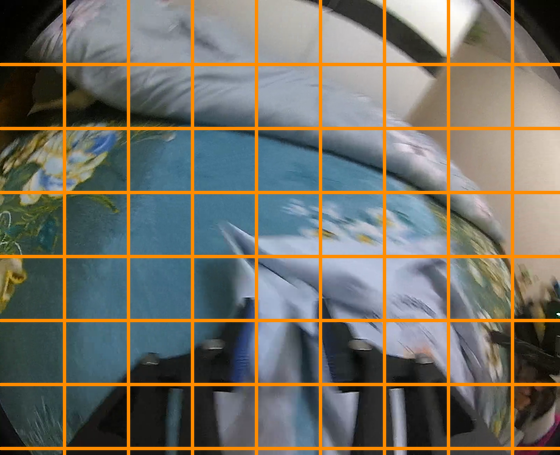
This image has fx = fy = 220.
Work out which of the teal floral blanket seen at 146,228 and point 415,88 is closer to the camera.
the teal floral blanket seen at 146,228
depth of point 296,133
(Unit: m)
0.369 meters
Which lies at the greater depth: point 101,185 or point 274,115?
point 274,115
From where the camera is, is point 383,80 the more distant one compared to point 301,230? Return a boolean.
true
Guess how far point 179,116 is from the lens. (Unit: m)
0.306 meters
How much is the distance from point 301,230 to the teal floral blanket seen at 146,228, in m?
0.170 meters
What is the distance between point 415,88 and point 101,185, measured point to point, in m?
2.047 meters
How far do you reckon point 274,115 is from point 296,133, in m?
0.052 meters
